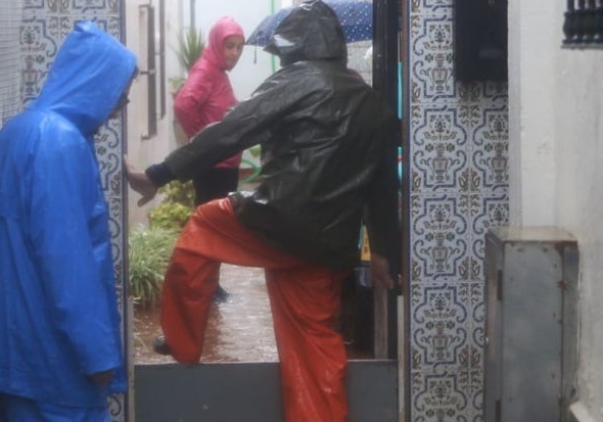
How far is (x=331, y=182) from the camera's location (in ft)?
24.1

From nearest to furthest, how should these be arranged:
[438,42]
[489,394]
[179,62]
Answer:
[489,394] → [438,42] → [179,62]

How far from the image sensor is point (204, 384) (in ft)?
24.5

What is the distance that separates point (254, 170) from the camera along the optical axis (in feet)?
48.0

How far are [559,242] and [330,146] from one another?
2486 mm

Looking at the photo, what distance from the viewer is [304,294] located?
742 cm

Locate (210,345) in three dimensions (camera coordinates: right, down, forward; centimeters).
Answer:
(-54, 79, 976)

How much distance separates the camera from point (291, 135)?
7.41 m

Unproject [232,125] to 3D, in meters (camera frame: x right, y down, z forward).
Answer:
(-0.31, -0.38, 7.36)

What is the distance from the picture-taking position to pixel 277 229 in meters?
7.33

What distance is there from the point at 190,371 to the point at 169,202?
260 inches

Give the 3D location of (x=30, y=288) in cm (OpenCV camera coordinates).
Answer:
(-89, 26, 548)

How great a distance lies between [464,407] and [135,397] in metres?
1.48

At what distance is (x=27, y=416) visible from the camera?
5.52m

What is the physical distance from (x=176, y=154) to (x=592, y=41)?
3.70 meters

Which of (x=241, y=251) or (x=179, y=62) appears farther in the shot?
(x=179, y=62)

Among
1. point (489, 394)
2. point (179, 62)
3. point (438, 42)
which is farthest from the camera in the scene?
point (179, 62)

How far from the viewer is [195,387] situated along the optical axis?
7.46 meters

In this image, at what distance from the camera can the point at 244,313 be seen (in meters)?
11.1

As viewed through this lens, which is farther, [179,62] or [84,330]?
[179,62]

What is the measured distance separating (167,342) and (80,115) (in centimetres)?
201

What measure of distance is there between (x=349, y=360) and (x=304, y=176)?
108 centimetres

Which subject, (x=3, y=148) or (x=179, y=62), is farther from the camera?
(x=179, y=62)
